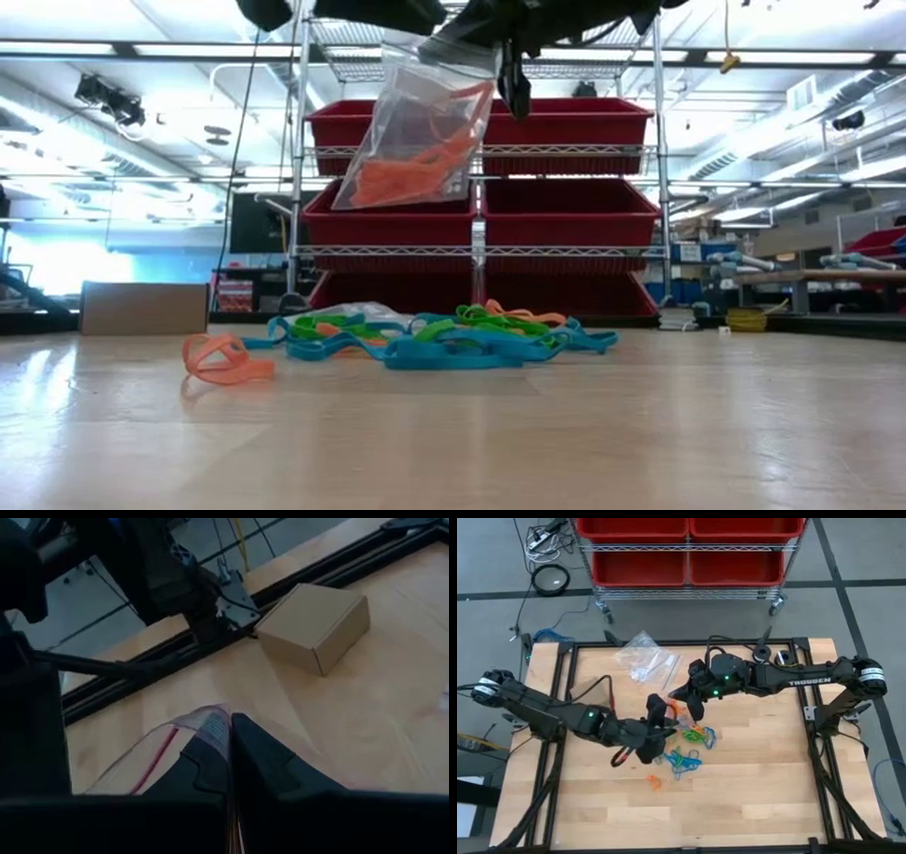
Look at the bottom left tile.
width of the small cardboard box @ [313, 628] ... 12cm
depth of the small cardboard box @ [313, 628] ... 42cm
